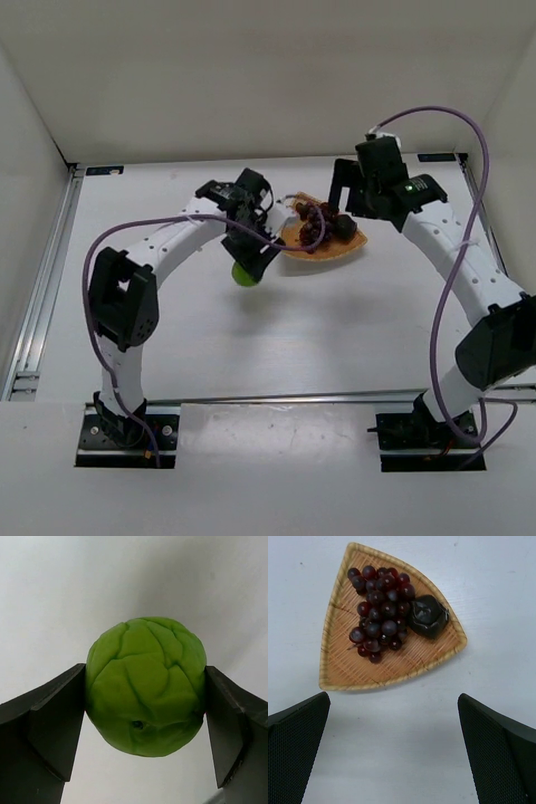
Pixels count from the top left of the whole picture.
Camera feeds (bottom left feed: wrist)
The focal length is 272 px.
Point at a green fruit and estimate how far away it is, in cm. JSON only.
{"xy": [145, 686], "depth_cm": 11.4}
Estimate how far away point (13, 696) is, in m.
0.276
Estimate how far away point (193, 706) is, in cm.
12.0
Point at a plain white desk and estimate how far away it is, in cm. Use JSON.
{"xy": [23, 576], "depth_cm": 21.6}
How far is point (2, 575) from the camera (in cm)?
21.4
